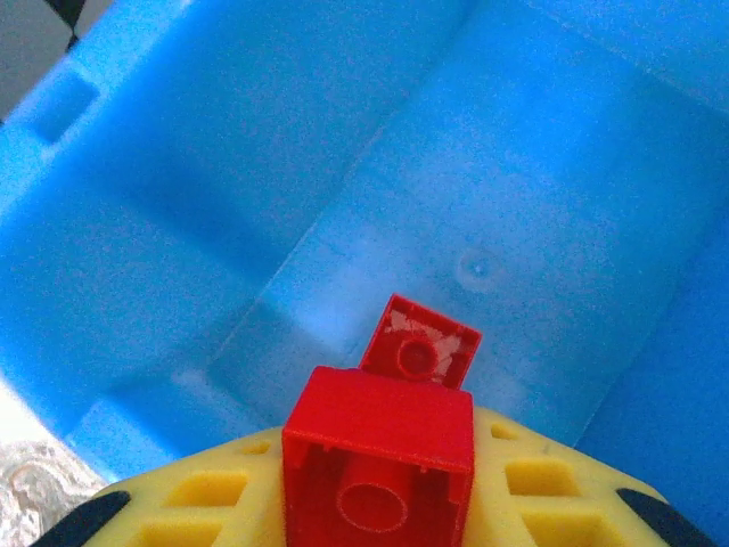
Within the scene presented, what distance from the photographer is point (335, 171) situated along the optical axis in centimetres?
16.5

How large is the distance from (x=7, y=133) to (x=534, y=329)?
158 millimetres

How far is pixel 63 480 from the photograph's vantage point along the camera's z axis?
164mm

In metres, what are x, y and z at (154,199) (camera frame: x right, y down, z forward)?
(-0.044, -0.015, 0.092)

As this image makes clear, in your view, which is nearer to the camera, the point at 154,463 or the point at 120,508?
the point at 120,508

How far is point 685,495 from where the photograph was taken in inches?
3.95

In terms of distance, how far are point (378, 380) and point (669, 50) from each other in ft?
0.60

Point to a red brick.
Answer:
[378, 456]

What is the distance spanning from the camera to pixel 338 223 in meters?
0.17

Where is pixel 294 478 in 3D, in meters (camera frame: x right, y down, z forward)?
(-0.011, 0.032, 0.070)

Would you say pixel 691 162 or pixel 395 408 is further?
pixel 691 162

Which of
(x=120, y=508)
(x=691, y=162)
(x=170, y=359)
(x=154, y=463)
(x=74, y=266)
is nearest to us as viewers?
(x=120, y=508)

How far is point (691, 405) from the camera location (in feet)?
0.39

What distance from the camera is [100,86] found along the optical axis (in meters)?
0.07

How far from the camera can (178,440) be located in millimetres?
123

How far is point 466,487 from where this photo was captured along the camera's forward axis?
6.5 centimetres

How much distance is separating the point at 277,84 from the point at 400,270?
86 millimetres

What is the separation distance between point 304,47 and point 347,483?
96 mm
